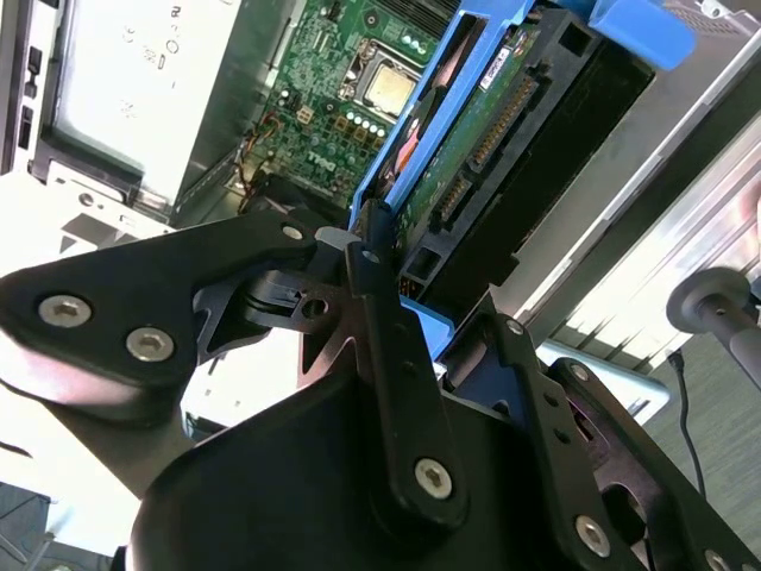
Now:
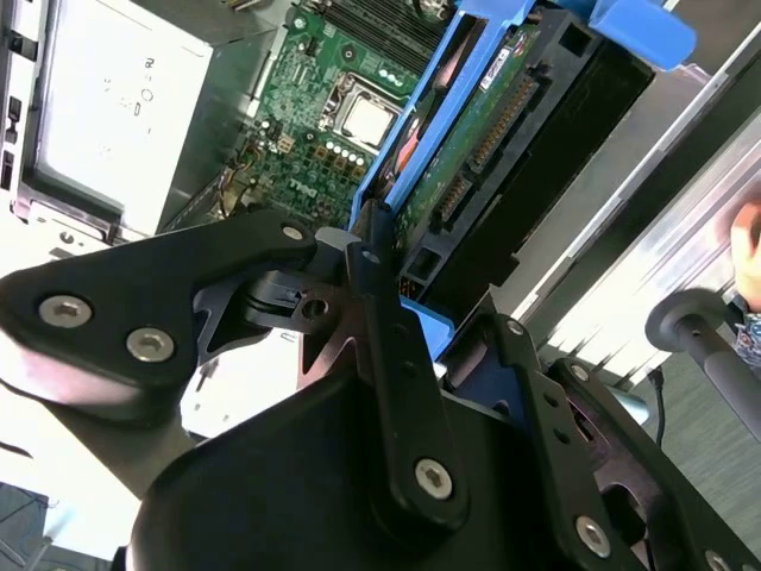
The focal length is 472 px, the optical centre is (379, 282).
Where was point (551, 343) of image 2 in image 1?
[570, 324]
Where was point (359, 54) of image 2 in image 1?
[382, 20]
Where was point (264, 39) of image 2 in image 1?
[285, 3]
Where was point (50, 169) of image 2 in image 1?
[70, 127]
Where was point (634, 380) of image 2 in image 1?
[653, 363]
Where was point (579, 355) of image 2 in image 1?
[598, 337]
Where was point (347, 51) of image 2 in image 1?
[370, 17]
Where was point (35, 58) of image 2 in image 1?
[56, 5]
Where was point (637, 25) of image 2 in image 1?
moved
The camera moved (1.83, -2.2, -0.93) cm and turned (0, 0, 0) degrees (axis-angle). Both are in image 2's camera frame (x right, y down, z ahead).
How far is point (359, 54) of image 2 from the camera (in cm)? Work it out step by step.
Same point in image 1: (382, 20)
Lens distortion: small
With the camera's turn undone = (382, 20) rotated by (0, 0, 0) degrees = (382, 20)
Parallax in y = 20 - 54 = -34 px
Pixels from centre = 20 - 282 = -262 px
Depth = (focal length × move down - pixels from centre × move ahead) / parallax = (472 × (-2.2) - (-262) × (-0.93)) / (-34) = (-1038.4 - 243.66) / (-34) = -1282.06 / (-34) = 37.7 cm
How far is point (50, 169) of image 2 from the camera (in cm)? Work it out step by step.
Same point in image 1: (70, 127)
Lens distortion: small
With the camera's turn undone = (70, 127) rotated by (0, 0, 0) degrees = (70, 127)
Parallax in y = 127 - 169 = -42 px
Pixels from centre = 127 - 282 = -155 px
Depth = (focal length × move down - pixels from centre × move ahead) / parallax = (472 × (-2.2) - (-155) × (-0.93)) / (-42) = (-1038.4 - 144.15) / (-42) = -1182.55 / (-42) = 28.2 cm
